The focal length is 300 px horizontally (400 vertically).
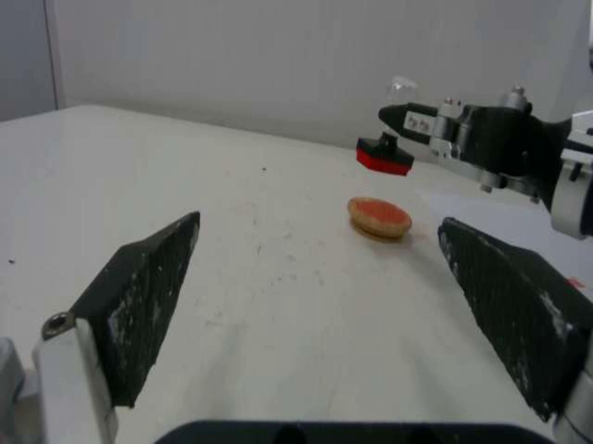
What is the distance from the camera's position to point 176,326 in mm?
201

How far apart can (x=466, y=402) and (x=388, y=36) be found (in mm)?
512

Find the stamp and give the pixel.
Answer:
(385, 155)

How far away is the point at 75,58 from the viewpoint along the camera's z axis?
23.96 inches

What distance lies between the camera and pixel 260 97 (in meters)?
0.61

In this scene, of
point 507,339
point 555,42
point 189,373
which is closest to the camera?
point 507,339

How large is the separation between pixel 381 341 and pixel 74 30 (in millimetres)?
721

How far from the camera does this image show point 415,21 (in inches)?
21.40

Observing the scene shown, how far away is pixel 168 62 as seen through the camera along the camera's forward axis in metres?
0.60

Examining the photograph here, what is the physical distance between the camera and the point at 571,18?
50.5 cm

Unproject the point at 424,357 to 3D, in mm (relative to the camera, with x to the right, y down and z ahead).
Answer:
(88, 70, 207)

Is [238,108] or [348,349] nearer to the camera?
[348,349]

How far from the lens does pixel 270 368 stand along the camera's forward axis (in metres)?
0.18

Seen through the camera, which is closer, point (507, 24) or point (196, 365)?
point (196, 365)

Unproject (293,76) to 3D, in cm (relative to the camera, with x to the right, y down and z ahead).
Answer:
(-0.6, -21.6, 59.3)

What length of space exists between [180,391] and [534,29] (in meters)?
0.67

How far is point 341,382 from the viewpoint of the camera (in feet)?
0.59

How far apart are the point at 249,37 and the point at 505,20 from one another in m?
0.46
